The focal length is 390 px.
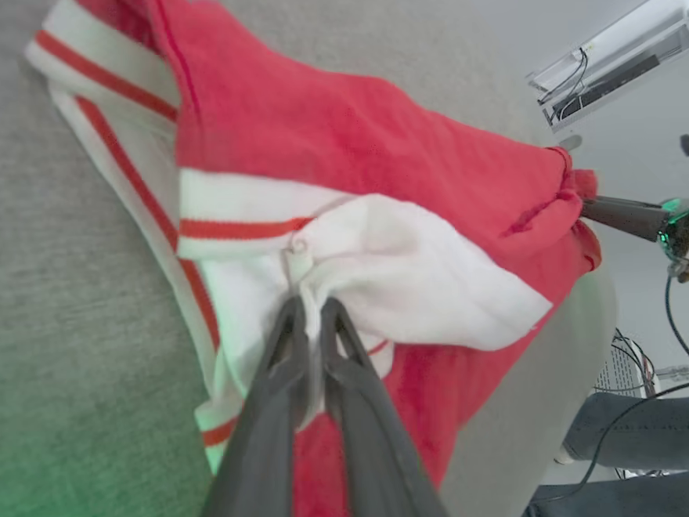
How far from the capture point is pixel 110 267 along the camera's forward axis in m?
0.098

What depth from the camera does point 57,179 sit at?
9.5 cm

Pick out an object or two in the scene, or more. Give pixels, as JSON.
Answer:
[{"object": "garment", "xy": [324, 113]}]

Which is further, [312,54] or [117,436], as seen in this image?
[312,54]

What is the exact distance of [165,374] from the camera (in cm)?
10.1

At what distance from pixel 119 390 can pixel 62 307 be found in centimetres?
2.5

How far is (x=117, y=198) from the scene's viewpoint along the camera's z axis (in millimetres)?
104

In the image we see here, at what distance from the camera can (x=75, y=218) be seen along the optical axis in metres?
0.096

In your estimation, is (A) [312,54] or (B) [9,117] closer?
(B) [9,117]

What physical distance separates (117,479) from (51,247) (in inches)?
2.32

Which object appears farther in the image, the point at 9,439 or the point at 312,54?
the point at 312,54

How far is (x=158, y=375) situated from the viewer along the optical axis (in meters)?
0.099

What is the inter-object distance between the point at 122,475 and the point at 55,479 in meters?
0.014

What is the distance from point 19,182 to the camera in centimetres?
9.0

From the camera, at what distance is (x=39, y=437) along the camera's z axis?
8.1 centimetres

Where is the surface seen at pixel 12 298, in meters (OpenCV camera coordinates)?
(-0.077, 0.009, 0.083)

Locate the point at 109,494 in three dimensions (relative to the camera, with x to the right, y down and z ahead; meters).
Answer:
(-0.055, 0.056, 0.087)

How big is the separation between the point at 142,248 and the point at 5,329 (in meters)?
0.036
